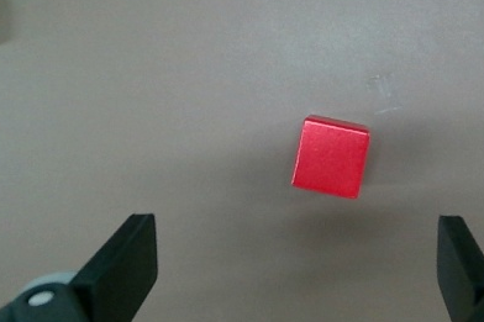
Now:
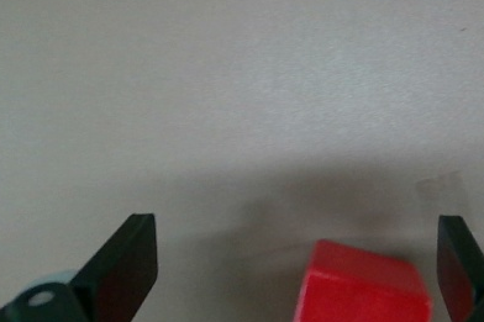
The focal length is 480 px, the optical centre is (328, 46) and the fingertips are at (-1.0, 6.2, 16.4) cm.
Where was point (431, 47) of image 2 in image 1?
[373, 0]
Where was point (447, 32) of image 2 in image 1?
out of view
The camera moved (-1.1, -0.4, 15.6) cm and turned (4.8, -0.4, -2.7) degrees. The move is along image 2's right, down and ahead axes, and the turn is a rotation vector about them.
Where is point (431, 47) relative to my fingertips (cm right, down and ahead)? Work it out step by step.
In image 1: (373, 0)
Lens distortion: small
Without the rotation = (373, 0) rotated by (-4.8, 0.4, 2.7) degrees = (377, 43)
Shift in x = 377 - 431 = -54 px
Pixels from centre = 377 - 328 = 49 px
Depth = (focal length * move right - pixels from centre * move ahead) / shift = (480 * (-1.1) - 49 * 15.6) / (-54) = (-528 - 764.4) / (-54) = -1292.4 / (-54) = 23.9 cm
Right of the camera = (x - centre x) * depth / focal length = (431 - 328) * 23.9 / 480 = 5.1 cm
Down from the camera = (y - centre y) * depth / focal length = (47 - 46) * 23.9 / 480 = 0.0 cm
From the fingertips = (right, down, depth) - fingertips = (5.1, 0.0, 23.9) - (-1.0, 6.2, 16.4) = (6.1, -6.2, 7.5) cm
Between the fingers? no
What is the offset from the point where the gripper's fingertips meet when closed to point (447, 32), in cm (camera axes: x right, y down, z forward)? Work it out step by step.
In image 1: out of view, so can't triangulate
Estimated depth ~ 24.2 cm
Right of the camera = (x - centre x) * depth / focal length = (447 - 328) * 24.2 / 480 = 6.0 cm
Down from the camera = (y - centre y) * depth / focal length = (32 - 46) * 24.2 / 480 = -0.7 cm
From the fingertips = (right, down, depth) - fingertips = (6.0, -0.7, 24.2) - (-1.0, 6.2, 16.4) = (7.0, -6.9, 7.8) cm
Between the fingers? no
